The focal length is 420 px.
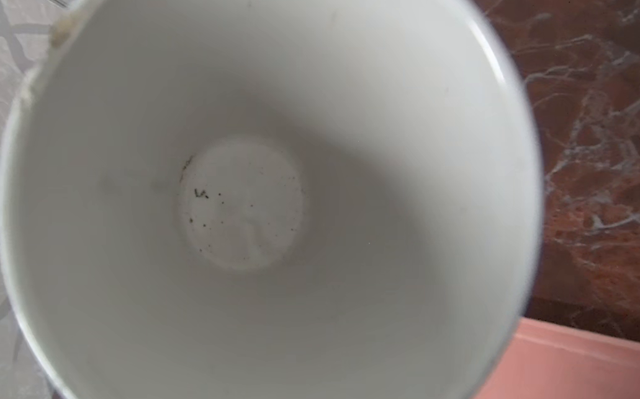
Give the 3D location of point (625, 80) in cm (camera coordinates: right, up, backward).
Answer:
(16.6, 6.3, -26.2)

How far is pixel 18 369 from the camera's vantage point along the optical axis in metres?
0.611

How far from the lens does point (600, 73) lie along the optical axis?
0.271 m

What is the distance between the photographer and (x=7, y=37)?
55.8 centimetres

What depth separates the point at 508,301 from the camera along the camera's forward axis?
0.066 meters

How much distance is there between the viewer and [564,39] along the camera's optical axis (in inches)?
11.35

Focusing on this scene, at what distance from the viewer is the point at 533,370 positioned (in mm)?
244

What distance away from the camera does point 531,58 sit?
0.977 feet

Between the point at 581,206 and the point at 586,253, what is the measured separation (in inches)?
0.96

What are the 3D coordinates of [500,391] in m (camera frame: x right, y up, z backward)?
(0.094, -0.097, -0.249)

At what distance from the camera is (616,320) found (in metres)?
0.234

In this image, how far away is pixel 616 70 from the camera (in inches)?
10.47

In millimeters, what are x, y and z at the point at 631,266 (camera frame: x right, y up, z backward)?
(150, -30, -236)
